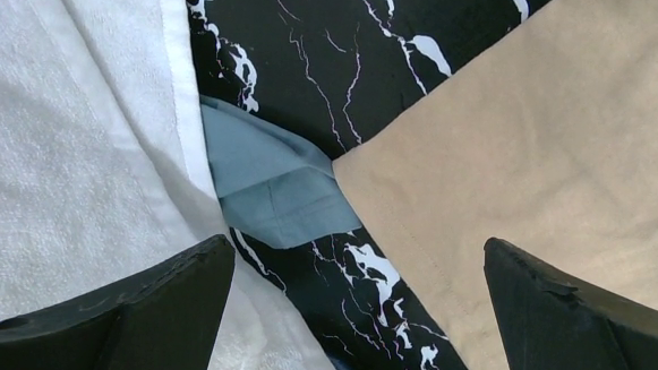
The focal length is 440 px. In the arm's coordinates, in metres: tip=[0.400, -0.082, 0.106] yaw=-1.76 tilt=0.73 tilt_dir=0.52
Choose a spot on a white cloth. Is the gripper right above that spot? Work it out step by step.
White cloth: pixel (104, 152)
Spot straight below the gripper: (452, 178)
Error right in the image ≈ -0.181 m
Error up in the image ≈ 0.005 m
Image right, in the arm's axes = (cos(yaw), sin(yaw)) = (cos(-1.76), sin(-1.76)) = (-0.188, -0.982)
Image up, in the arm's axes = (-sin(yaw), cos(yaw)) = (0.982, -0.188)
Move = error right × image right + error up × image up = -0.181 × (-0.188, -0.982) + 0.005 × (0.982, -0.188) = (0.039, 0.177) m
New position = tip + move = (0.400, -0.082) + (0.039, 0.177) = (0.439, 0.095) m
Distance to move = √(0.039² + 0.177²) = 0.181 m
Lined up (within 0.02 m)? 0.181 ≥ 0.02, so no
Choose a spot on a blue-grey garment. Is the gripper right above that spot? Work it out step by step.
Blue-grey garment: pixel (278, 191)
Spot straight below the gripper: (452, 178)
Error right in the image ≈ -0.111 m
Error up in the image ≈ -0.026 m
Image right, in the arm's axes = (cos(yaw), sin(yaw)) = (cos(-1.76), sin(-1.76)) = (-0.188, -0.982)
Image up, in the arm's axes = (-sin(yaw), cos(yaw)) = (0.982, -0.188)
Move = error right × image right + error up × image up = -0.111 × (-0.188, -0.982) + (-0.026) × (0.982, -0.188) = (-0.005, 0.114) m
New position = tip + move = (0.400, -0.082) + (-0.005, 0.114) = (0.395, 0.032) m
Distance to move = √((-0.005)² + 0.114²) = 0.114 m
Lined up (within 0.02 m)? 0.114 ≥ 0.02, so no
